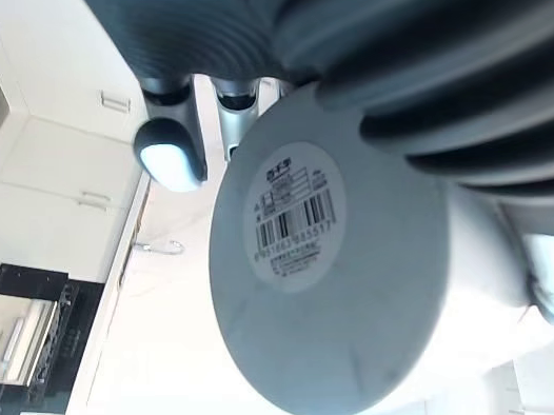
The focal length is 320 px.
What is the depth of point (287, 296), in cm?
8.8
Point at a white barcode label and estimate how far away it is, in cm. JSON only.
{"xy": [295, 204], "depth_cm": 9.0}
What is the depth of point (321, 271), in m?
0.080
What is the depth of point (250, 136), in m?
0.112
